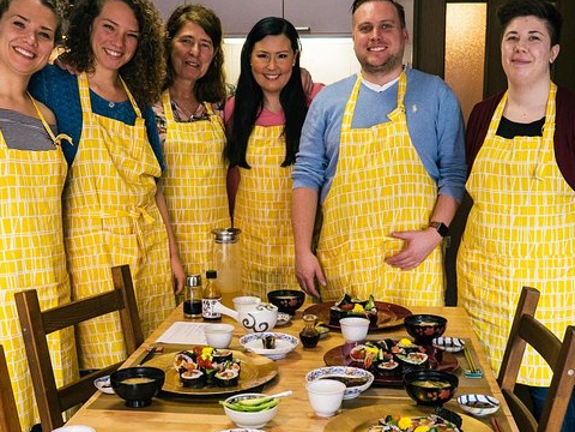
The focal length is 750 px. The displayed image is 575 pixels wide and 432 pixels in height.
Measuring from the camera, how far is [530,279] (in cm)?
213

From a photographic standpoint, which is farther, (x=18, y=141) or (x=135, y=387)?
(x=18, y=141)

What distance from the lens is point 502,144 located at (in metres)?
2.19

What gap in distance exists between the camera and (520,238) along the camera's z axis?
2138 mm

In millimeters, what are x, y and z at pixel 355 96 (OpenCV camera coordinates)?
(221, -388, 2464)

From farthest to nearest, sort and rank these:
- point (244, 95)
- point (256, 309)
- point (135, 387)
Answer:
point (244, 95), point (256, 309), point (135, 387)

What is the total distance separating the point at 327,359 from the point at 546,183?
0.90 metres

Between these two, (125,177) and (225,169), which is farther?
(225,169)

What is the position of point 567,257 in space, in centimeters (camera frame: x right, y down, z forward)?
(79, 12, 213)

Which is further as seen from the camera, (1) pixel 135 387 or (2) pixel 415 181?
(2) pixel 415 181

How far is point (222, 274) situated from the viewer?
216 centimetres

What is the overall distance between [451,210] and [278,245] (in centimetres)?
66

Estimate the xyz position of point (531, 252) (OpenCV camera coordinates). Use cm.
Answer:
(69, 10, 213)

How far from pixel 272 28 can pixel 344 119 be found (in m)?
0.44

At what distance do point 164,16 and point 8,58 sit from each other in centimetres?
187

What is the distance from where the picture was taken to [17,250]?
195cm

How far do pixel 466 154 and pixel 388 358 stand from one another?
104cm

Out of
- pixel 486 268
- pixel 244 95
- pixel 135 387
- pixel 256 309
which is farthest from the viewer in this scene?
pixel 244 95

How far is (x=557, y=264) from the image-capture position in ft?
6.96

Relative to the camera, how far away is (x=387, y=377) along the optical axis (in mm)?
1539

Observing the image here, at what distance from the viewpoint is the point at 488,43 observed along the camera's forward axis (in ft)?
13.8

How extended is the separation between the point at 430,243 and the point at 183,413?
3.83 feet

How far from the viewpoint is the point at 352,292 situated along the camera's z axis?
7.95 ft
